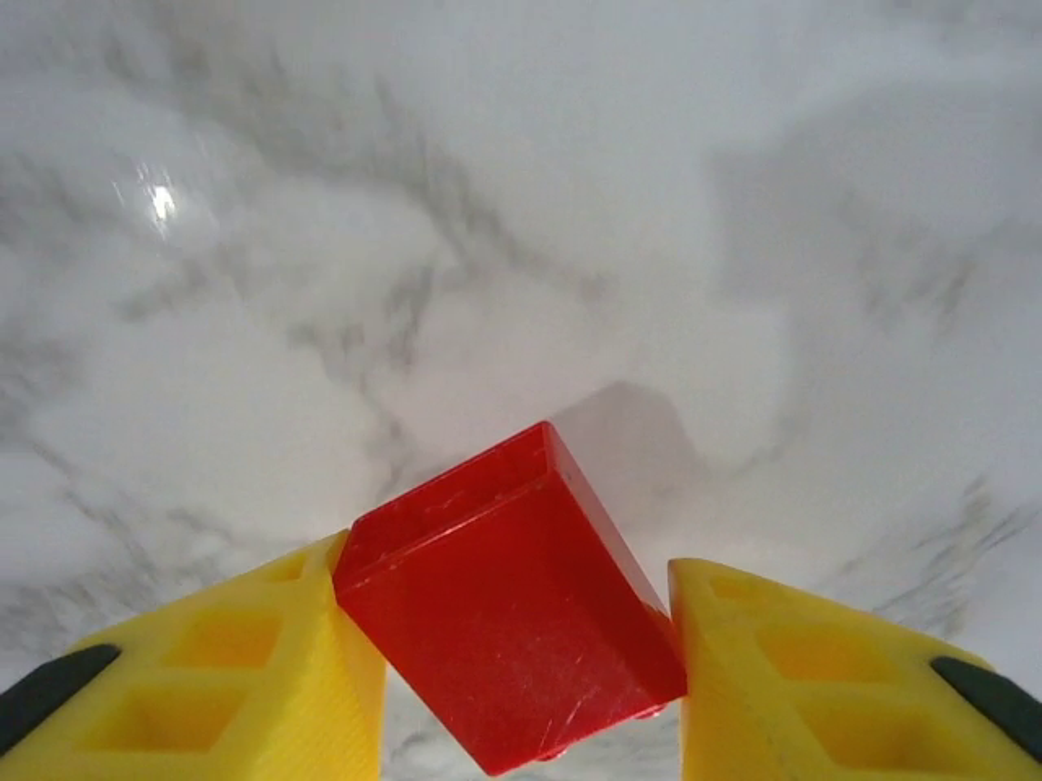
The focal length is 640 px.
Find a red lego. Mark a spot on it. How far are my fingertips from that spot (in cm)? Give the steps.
Where the fingertips would meet: at (525, 586), depth ≈ 9.5 cm
Red lego: at (494, 581), depth ≈ 7.8 cm
Forward = object depth - fingertip depth = 7.8 - 9.5 = -1.7 cm
Right of the fingertips ≈ -0.4 cm
Down from the fingertips ≈ -0.6 cm
Distance = √(forward² + right² + down²) = √((-1.7)² + (-0.4)² + (-0.6)²) = 1.8 cm
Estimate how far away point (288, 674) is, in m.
0.061
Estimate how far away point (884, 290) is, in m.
0.108
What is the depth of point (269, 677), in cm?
6.0
